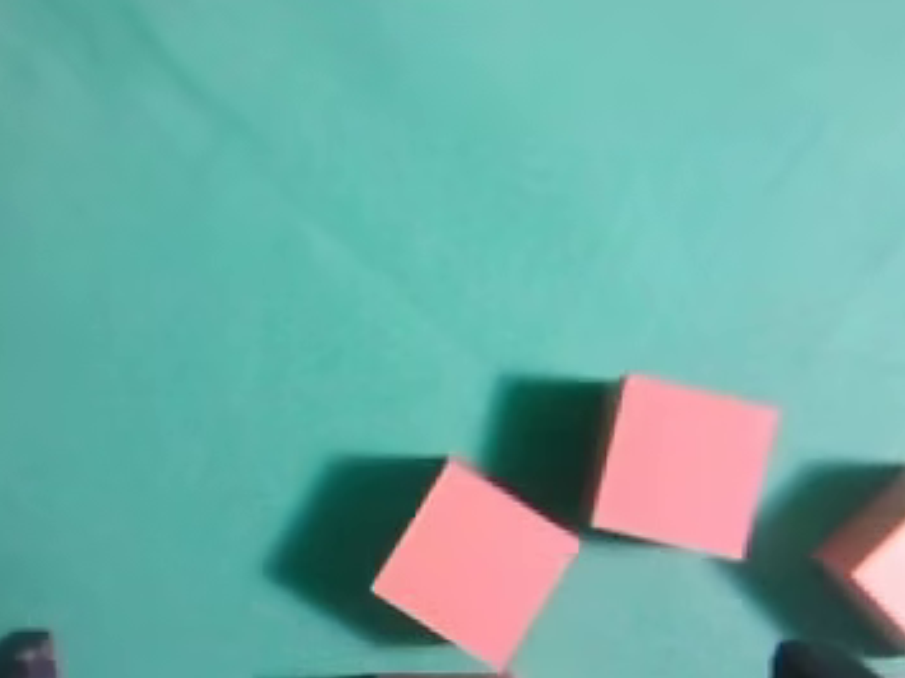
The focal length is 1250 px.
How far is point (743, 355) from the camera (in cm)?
26.9
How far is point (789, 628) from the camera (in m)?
0.269
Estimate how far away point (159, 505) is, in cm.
27.2
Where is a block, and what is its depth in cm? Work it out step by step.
Location: (475, 567)
Edge pixels: (434, 631), (516, 499)
Span in pixels = sqrt((516 - 434)^2 + (631 - 499)^2) = 155 px
Physical span: about 3.0 cm
Distance from the camera = focal length * physical span / span in pixels = 1250 * 3.0 / 155 = 24.2 cm
